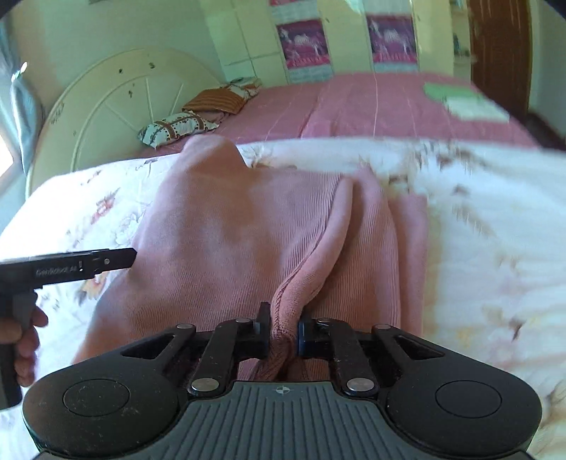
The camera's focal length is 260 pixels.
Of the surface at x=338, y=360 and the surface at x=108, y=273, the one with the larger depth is the surface at x=108, y=273.
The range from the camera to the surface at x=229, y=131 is 124.7 cm.
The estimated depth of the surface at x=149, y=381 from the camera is 5.4 cm.
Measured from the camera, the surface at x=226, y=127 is 129.6 cm away.
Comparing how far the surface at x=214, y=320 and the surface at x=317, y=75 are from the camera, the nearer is the surface at x=214, y=320.
